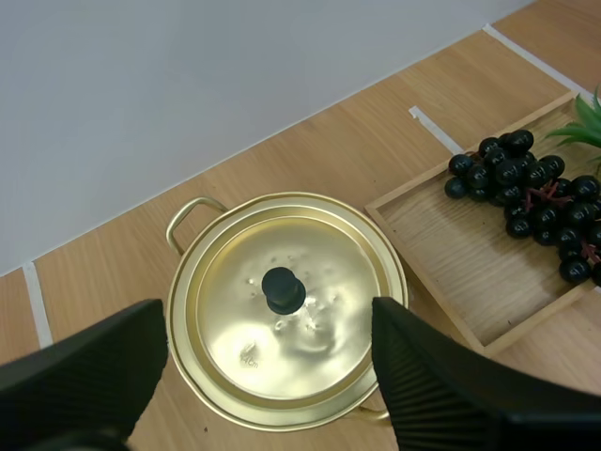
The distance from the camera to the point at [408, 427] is 0.086 metres.
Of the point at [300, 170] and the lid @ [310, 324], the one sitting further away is the point at [300, 170].
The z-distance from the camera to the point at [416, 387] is 0.080 metres.
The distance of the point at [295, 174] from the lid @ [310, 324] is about 0.196 metres.
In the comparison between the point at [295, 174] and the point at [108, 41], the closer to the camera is the point at [108, 41].
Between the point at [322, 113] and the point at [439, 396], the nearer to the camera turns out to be the point at [439, 396].
